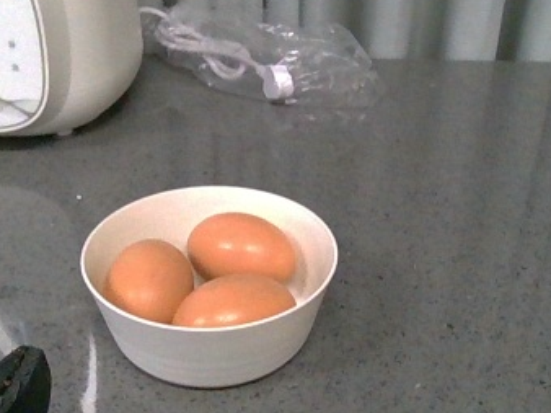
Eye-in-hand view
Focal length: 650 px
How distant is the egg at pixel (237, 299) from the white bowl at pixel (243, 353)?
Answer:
23 mm
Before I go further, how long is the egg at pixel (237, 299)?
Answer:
50 mm
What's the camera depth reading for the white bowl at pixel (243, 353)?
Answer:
271 mm
